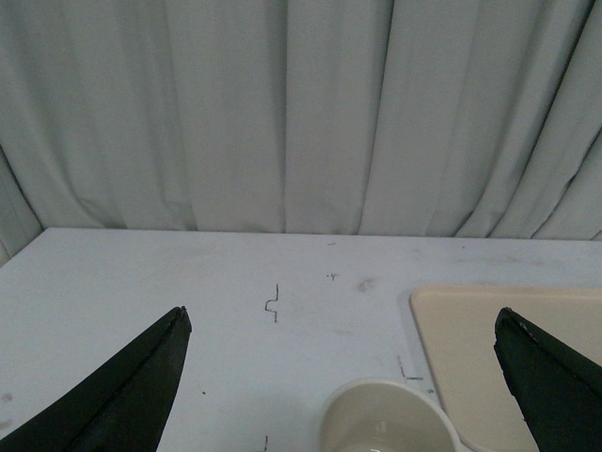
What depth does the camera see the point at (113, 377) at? 72 millimetres
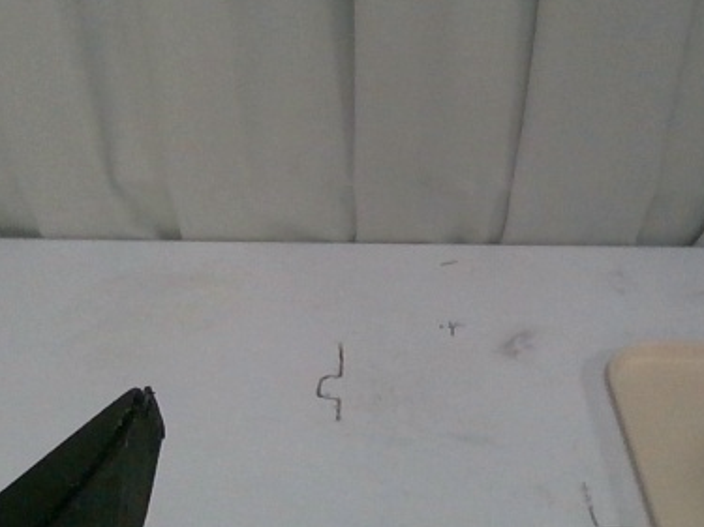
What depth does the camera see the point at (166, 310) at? 549 millimetres
